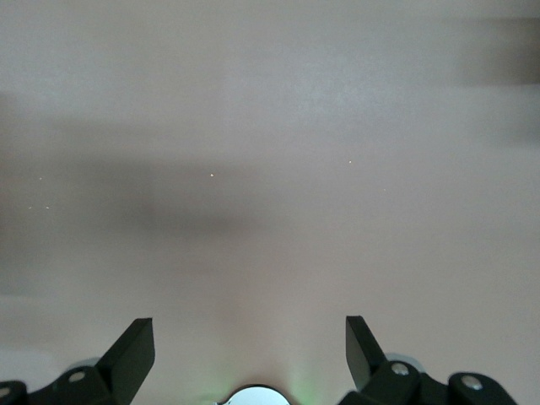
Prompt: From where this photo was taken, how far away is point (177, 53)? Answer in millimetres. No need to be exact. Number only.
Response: 536

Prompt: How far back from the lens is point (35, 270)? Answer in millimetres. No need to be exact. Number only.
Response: 635

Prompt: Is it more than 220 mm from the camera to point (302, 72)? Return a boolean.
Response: True

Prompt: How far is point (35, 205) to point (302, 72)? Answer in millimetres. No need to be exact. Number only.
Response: 541

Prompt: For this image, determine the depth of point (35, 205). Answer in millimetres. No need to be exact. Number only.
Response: 602

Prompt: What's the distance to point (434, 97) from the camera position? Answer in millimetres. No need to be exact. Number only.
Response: 547

